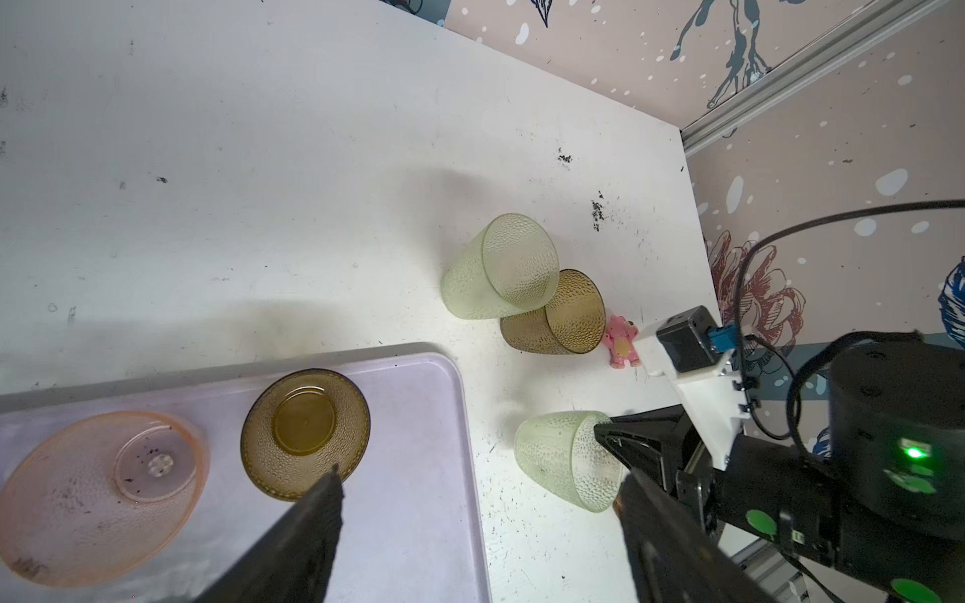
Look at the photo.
Judging by the photo, are the gripper fingertips left of the lavender tray at pixel 417,470 or right of it? right
which direction does the lavender tray at pixel 417,470 need to be dragged to reach the pink tumbler at pixel 78,496, right or left? left
Which way must the pale green tumbler at pixel 553,459 move, left or right in the image, to line up with the gripper? left
To get to the brown tumbler at pixel 577,314 in this view, which way must the pink tumbler at pixel 78,496 slide, left or right? right
Considering only the image's vertical axis, to reach the pink tumbler at pixel 78,496, which way does the brown tumbler at pixel 577,314 need to move? down
